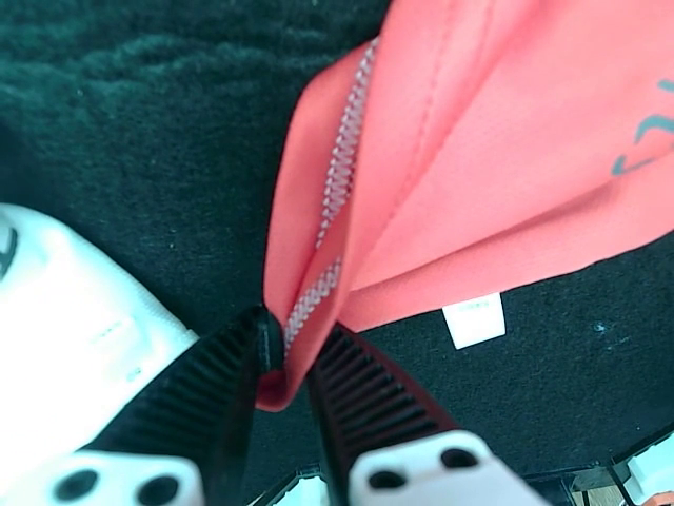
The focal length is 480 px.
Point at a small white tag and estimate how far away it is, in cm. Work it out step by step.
Pixel: (472, 319)
Edge pixels: (449, 328), (502, 314)
Apparent span = sqrt((502 - 449)^2 + (328 - 314)^2) = 55 px
True span: about 2.1 cm
Depth = focal length * true span / apparent span = 480 * 2.1 / 55 = 18.3 cm
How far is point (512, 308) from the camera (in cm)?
18.2
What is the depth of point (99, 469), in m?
0.07
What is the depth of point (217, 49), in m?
0.11
